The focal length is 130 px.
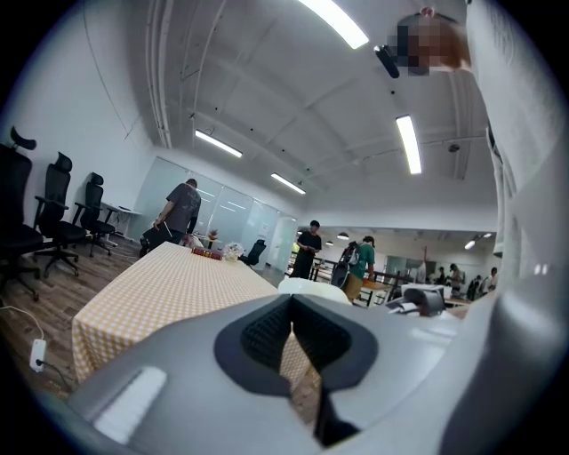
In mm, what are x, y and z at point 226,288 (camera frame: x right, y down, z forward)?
(-304, 308, 604)

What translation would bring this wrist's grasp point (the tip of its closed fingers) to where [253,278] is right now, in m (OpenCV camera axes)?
(-0.251, 0.326, 0.822)

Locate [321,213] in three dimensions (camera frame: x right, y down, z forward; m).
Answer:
(1.257, -0.486, 4.793)

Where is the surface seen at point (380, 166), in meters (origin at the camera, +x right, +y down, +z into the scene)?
(2.517, -1.638, 3.024)

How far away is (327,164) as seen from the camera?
3687mm

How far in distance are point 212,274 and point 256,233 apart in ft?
12.121

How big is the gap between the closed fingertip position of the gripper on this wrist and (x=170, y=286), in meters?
0.569

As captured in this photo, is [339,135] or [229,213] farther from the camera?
[229,213]

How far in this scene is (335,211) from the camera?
14.239 ft

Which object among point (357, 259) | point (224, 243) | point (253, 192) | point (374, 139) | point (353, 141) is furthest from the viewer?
point (253, 192)

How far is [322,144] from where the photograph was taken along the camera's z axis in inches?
118.51

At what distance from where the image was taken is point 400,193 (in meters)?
2.843

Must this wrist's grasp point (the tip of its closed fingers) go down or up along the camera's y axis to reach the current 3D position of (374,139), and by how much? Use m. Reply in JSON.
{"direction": "up", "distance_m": 1.983}

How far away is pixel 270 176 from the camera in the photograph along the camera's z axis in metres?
4.663

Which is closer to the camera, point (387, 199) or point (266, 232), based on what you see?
point (387, 199)

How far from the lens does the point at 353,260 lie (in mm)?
1920

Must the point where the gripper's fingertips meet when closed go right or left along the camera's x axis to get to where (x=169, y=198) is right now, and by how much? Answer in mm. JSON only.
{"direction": "left", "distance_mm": 1519}

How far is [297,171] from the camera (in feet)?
13.136

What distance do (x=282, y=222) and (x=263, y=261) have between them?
1.717 metres

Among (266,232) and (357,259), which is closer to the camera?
(357,259)

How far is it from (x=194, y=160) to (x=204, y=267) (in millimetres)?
3884

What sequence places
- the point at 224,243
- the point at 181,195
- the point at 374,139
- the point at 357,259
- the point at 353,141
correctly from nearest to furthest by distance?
the point at 181,195 → the point at 357,259 → the point at 374,139 → the point at 353,141 → the point at 224,243

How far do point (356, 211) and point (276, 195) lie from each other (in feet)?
9.169

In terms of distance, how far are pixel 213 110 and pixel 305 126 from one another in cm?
229.5

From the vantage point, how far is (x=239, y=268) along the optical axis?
3.562 ft

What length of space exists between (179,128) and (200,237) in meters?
3.134

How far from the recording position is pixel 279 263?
16.892 ft
